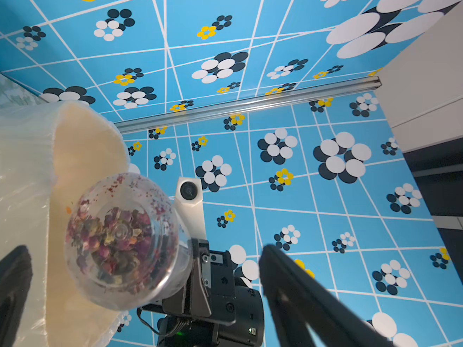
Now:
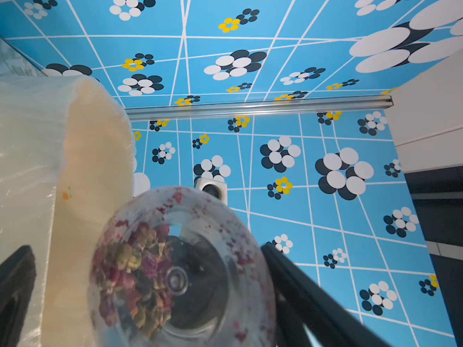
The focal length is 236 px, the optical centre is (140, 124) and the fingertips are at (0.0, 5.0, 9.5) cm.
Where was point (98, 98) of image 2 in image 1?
[84, 118]
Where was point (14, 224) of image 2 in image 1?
[16, 233]
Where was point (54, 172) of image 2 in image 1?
[47, 186]
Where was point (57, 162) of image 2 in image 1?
[48, 177]
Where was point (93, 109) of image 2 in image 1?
[81, 128]
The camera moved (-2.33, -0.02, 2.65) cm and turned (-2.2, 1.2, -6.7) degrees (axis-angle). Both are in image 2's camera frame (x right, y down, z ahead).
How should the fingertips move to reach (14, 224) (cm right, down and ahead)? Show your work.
Same point in image 1: (16, 233)
Lens distortion: small, but non-square pixels can throw off triangulation
Depth by eye ≈ 13.7 cm
Right of the camera ≈ -7.4 cm
Down from the camera ≈ 5.4 cm
From the fingertips = (right, down, depth) − fingertips = (-7.4, 5.4, 13.7) − (0.0, 5.0, 9.5) = (-7.4, 0.4, 4.2) cm
Between the fingers? no
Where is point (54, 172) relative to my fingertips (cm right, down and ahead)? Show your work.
Same point in image 1: (47, 186)
Lens distortion: small
Without the rotation = (47, 186) rotated by (2.2, -1.2, 6.7) degrees = (36, 165)
Disparity in x = 36 − 54 = -18 px
Pixels from centre = 36 − 140 = -104 px
Depth = (focal length × move right − pixels from centre × move ahead) ÷ disparity = (236 × (-2.33) − (-104) × 2.65) ÷ (-18) = (-549.88 − (-275.6)) ÷ (-18) = -274.28 ÷ (-18) = 15.2 cm
Right of the camera ≈ -5.6 cm
Down from the camera ≈ 2.9 cm
From the fingertips = (right, down, depth) − fingertips = (-5.6, 2.9, 15.2) − (0.0, 5.0, 9.5) = (-5.6, -2.1, 5.7) cm
Between the fingers? no
